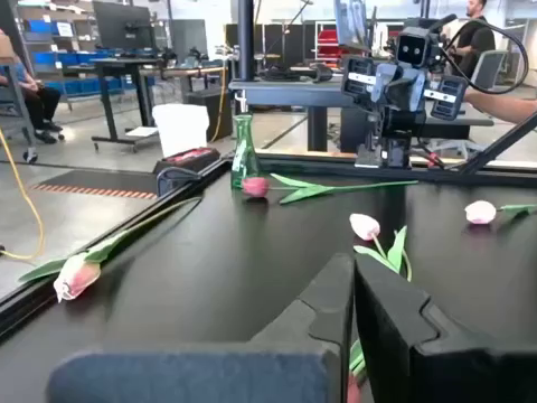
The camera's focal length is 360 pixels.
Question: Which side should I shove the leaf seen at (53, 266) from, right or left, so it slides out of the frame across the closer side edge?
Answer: Right.

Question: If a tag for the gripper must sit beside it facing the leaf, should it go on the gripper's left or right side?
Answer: Left.

